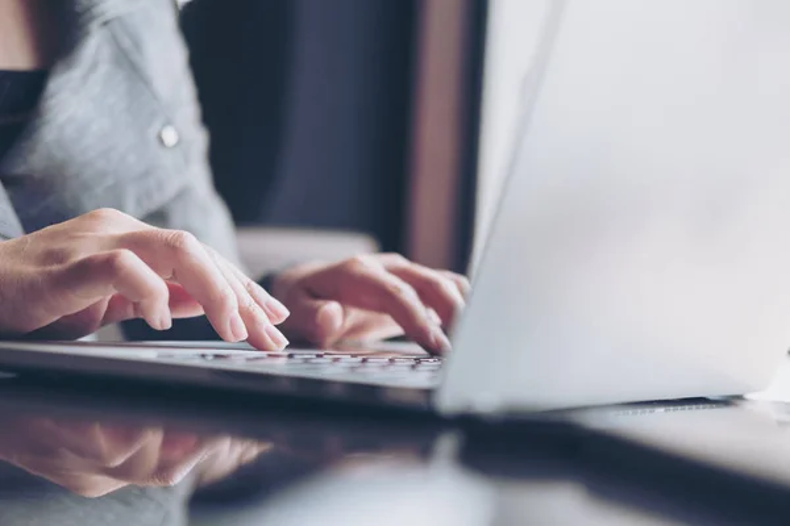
Prompt: Estimate the camera's range to the laptop keyboard.
Response: The camera is 79.0cm from the laptop keyboard.

Prompt: How much distance separates the camera from the spot at pixel (x=615, y=267)?
Response: Close to 69.6cm.

Prompt: Find the real distance, not the image one, between the spot at pixel (x=648, y=130) and the laptop keyboard at (x=324, y=364).
Response: ~24.3cm

Prompt: Estimate the distance that separates the spot at pixel (x=591, y=44) and the spot at pixel (x=661, y=307).
Response: ~15.5cm

Prompt: Range to the spot at pixel (x=661, y=307)?
Response: Around 72.1cm.

